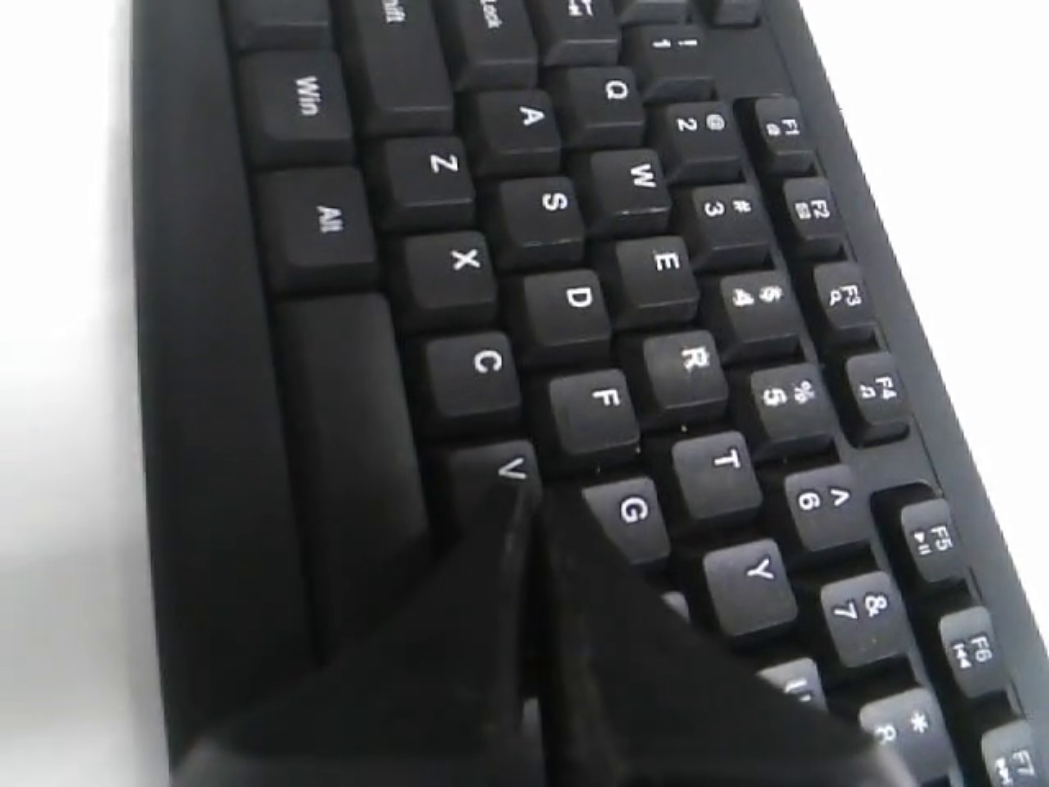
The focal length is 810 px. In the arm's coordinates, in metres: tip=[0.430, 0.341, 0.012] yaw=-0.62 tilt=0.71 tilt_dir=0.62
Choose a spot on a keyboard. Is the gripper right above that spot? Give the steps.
Keyboard: pixel (558, 313)
Going straight down, the gripper lands at: (523, 588)
Gap right in the image ≈ 0.006 m
Gap up in the image ≈ 0.046 m
Image right, in the arm's axes = (cos(yaw), sin(yaw)) = (cos(-0.62), sin(-0.62)) = (0.814, -0.581)
Image up, in the arm's axes = (-sin(yaw), cos(yaw)) = (0.581, 0.814)
Move = gap right · image right + gap up · image up = 0.006 · (0.814, -0.581) + 0.046 · (0.581, 0.814) = (0.032, 0.034) m
Goal = tip + move = (0.430, 0.341) + (0.032, 0.034) = (0.462, 0.375) m
Length of the move = √(0.032² + 0.034²) = 0.047 m
Lined up (within 0.02 m)? 0.047 ≥ 0.02, so no
